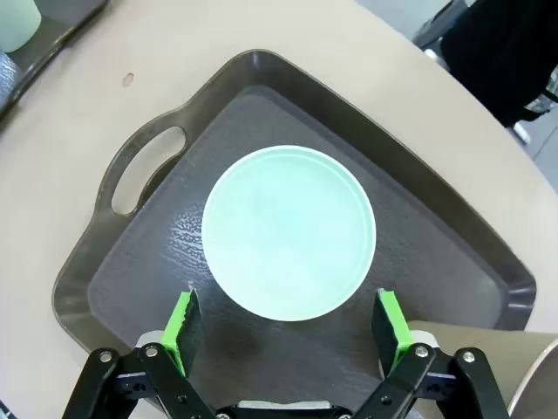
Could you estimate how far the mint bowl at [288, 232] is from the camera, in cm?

Around 20.5 cm

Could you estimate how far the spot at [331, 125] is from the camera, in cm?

Around 26.8 cm

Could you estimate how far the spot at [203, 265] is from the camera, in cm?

Around 23.7 cm

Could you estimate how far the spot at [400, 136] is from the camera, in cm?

Around 28.4 cm

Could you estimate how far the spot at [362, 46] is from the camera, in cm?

Around 29.7 cm

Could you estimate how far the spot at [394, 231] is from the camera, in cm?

Around 26.4 cm

